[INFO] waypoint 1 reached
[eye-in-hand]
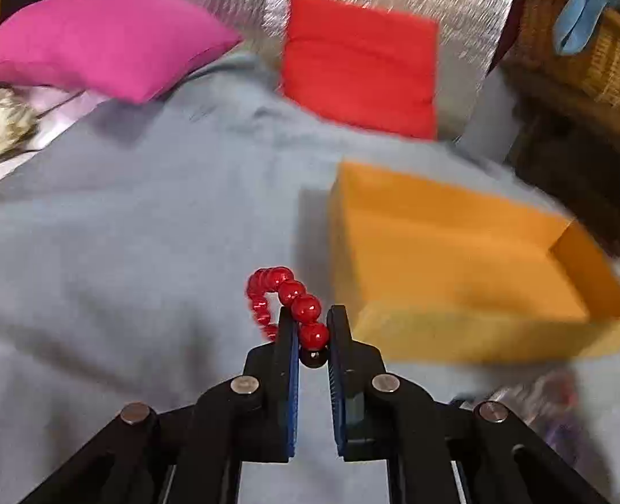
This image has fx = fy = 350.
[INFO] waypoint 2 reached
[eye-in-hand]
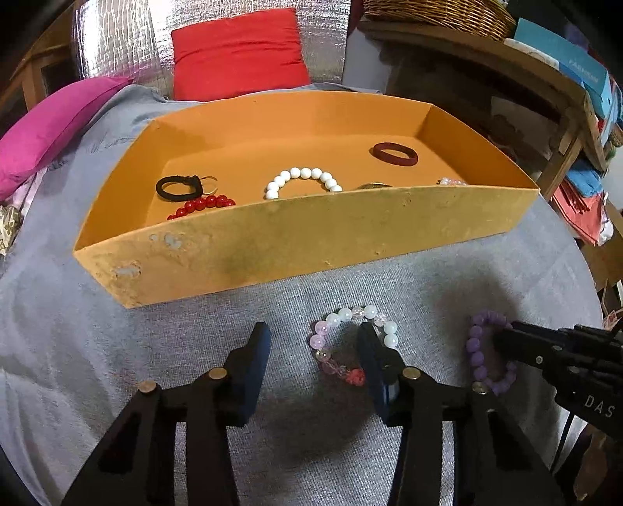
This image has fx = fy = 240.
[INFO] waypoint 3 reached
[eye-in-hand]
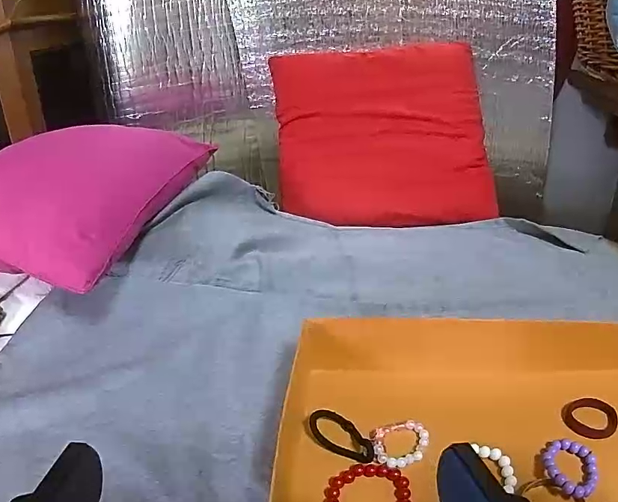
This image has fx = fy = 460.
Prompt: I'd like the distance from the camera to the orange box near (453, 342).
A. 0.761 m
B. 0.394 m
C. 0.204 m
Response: B. 0.394 m

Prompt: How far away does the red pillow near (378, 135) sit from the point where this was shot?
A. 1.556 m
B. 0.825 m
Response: B. 0.825 m

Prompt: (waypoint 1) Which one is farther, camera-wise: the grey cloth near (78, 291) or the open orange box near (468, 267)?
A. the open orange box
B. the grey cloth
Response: A. the open orange box

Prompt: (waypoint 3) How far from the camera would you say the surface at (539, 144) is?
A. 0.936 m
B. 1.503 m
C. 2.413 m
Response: A. 0.936 m

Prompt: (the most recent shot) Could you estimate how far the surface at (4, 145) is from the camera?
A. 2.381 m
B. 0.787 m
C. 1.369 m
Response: B. 0.787 m

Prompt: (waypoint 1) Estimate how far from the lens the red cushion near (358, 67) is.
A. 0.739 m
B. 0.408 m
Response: A. 0.739 m

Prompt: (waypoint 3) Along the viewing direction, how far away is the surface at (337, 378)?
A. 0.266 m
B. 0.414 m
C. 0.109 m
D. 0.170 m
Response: B. 0.414 m

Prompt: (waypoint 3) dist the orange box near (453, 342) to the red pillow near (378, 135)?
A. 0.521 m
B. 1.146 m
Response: A. 0.521 m

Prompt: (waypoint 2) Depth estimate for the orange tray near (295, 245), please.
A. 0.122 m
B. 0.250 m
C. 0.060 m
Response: A. 0.122 m

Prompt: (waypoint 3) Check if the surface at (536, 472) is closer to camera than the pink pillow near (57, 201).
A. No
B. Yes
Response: B. Yes

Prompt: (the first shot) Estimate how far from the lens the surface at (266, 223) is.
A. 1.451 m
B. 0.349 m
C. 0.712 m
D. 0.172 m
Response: B. 0.349 m

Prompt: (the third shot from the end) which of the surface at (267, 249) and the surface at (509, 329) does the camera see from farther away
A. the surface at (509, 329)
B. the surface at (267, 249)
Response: B. the surface at (267, 249)

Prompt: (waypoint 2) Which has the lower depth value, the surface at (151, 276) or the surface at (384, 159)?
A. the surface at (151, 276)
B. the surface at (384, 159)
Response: A. the surface at (151, 276)

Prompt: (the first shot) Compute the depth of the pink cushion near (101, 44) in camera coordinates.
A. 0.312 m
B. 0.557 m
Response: A. 0.312 m

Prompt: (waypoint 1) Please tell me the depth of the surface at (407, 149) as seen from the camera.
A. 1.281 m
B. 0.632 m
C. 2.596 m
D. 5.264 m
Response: B. 0.632 m

